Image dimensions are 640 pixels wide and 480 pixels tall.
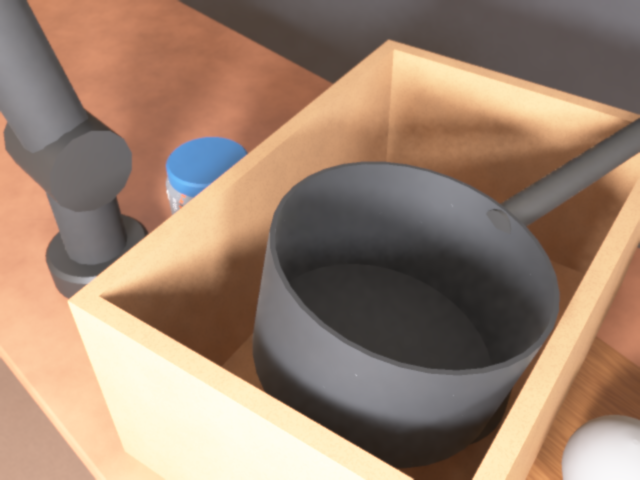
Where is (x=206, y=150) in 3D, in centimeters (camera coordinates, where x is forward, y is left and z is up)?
(58.5, 9.4, 7.4)

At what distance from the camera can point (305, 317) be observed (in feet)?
1.181

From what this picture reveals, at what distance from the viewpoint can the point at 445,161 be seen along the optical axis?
67.6 cm

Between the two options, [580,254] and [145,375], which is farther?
[580,254]

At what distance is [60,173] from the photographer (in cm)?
53.8

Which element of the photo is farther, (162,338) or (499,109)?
(499,109)

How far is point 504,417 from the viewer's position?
1.805ft

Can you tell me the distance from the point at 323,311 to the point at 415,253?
0.269 ft

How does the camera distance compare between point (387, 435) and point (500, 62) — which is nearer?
point (387, 435)

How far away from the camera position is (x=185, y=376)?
38.5cm

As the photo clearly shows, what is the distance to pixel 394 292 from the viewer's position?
0.510 metres

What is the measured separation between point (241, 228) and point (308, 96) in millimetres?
405

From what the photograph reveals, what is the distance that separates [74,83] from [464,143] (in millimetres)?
539

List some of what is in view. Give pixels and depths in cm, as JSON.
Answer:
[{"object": "pot", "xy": [410, 299], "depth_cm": 50.8}]

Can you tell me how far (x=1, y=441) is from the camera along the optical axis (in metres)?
1.378

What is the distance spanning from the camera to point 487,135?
631mm

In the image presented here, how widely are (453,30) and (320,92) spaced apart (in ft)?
0.702

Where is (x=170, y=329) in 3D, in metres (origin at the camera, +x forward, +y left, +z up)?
(0.501, 0.106, -0.063)
